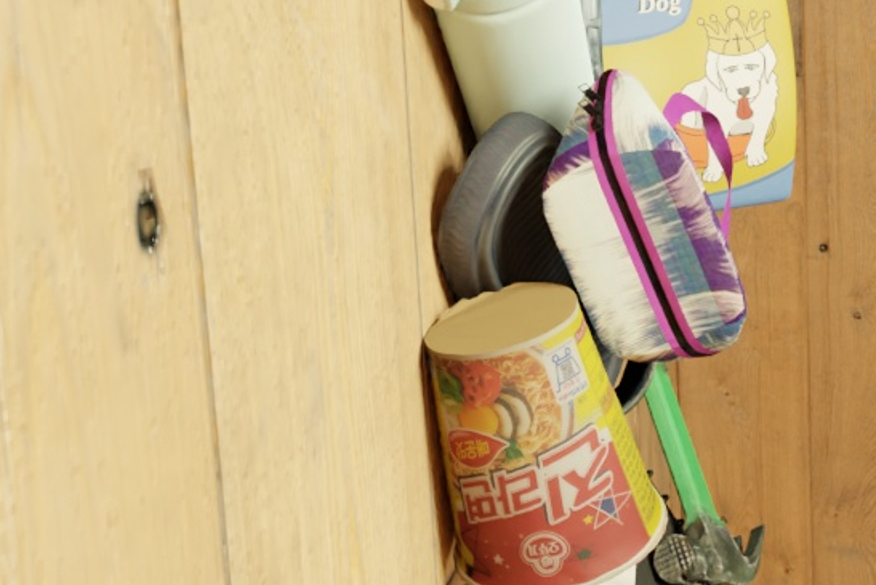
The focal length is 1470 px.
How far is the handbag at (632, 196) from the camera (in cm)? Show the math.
Edges: (602, 74), (730, 346)
Physical size: about 14.2 cm
Size in pixels = sqrt((730 - 602)^2 + (346 - 74)^2) = 301 px
Depth = focal length * physical size / size in pixels = 1470 * 14.2 / 301 = 69.3 cm
